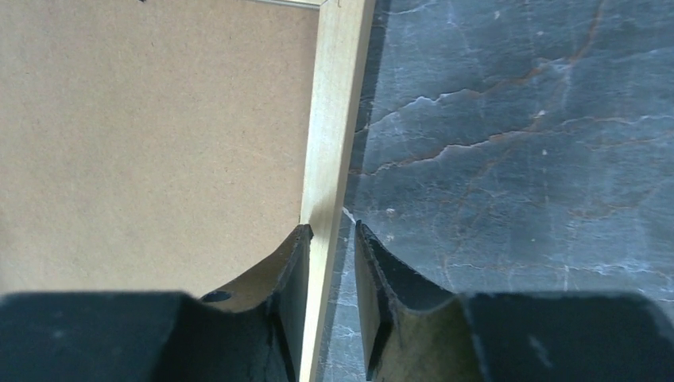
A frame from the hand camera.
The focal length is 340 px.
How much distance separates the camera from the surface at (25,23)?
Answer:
About 177 mm.
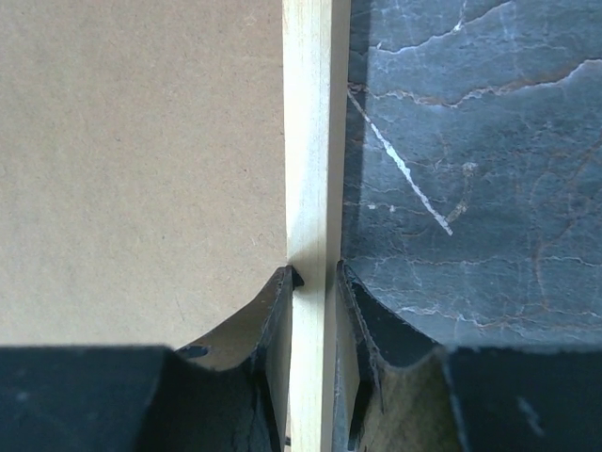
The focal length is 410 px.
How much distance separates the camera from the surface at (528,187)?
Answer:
About 117 mm.
